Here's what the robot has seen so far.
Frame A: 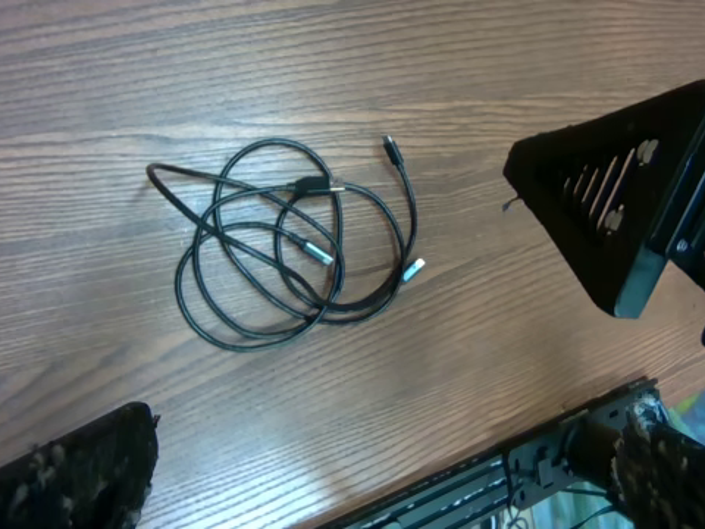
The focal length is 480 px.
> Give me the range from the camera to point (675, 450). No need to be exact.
Approx. 74 mm.
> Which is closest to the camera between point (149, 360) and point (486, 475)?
Point (149, 360).
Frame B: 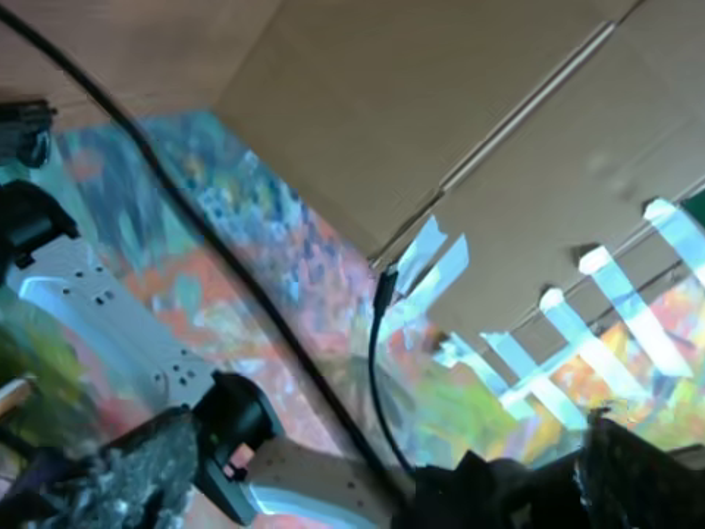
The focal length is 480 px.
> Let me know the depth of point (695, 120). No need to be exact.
Approx. 727 mm.
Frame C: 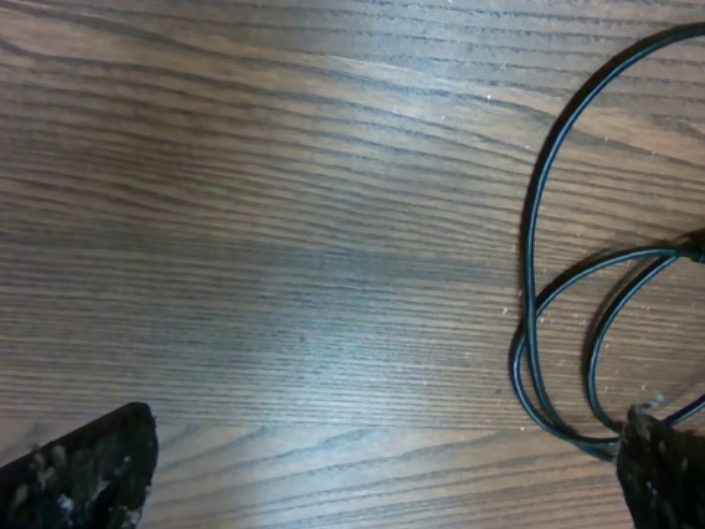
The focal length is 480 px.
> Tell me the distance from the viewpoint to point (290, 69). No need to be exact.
Approx. 172 mm.
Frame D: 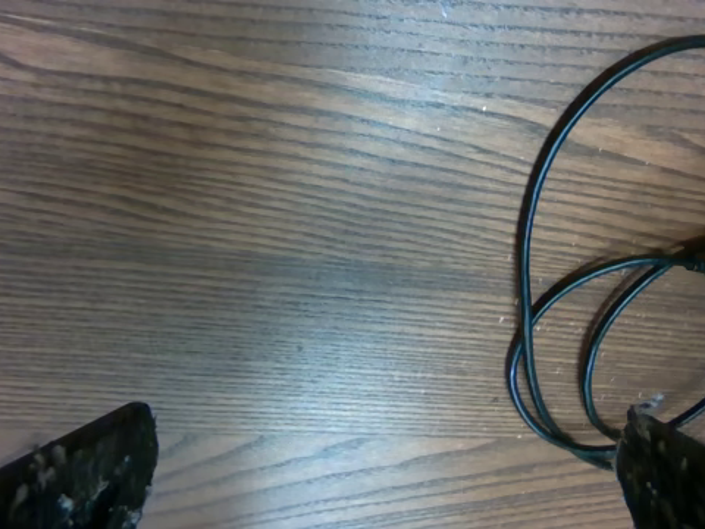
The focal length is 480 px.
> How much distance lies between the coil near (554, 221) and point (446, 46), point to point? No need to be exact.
Approx. 86 mm.
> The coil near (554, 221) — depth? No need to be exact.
Approx. 202 mm.
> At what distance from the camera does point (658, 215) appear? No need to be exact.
Approx. 205 mm.
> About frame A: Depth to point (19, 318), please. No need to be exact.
Approx. 361 mm.
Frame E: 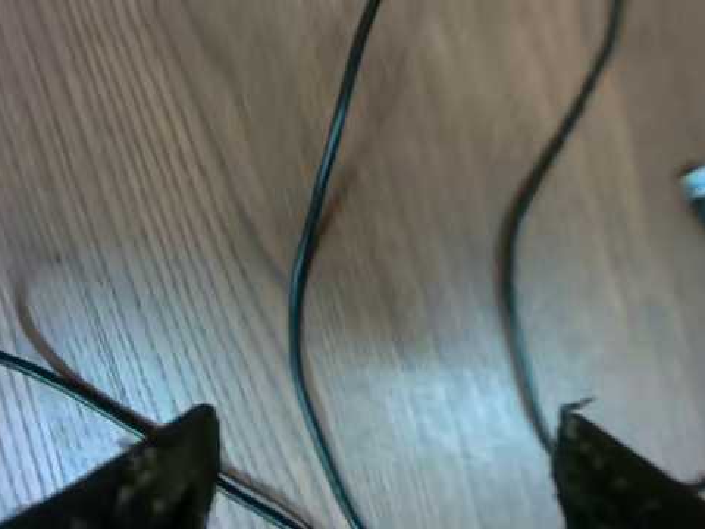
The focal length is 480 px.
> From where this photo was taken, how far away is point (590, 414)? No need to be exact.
Approx. 209 mm.
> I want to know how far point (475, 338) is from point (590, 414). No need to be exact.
Approx. 65 mm.
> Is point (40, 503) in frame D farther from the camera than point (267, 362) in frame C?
No.
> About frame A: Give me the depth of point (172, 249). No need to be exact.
Approx. 395 mm.
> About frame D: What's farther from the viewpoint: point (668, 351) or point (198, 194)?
Point (668, 351).
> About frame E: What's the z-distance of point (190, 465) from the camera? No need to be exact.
Approx. 84 mm.
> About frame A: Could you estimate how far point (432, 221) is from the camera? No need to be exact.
Approx. 479 mm.
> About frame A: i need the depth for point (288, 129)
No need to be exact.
Approx. 428 mm.
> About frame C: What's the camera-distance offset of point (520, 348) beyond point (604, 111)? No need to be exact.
Approx. 37 mm.
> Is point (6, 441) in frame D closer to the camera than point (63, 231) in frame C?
No.
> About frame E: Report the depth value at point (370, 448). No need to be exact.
Approx. 214 mm.
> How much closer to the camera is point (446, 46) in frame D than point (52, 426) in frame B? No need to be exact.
1424 mm.
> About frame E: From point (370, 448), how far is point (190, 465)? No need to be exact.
Approx. 144 mm.
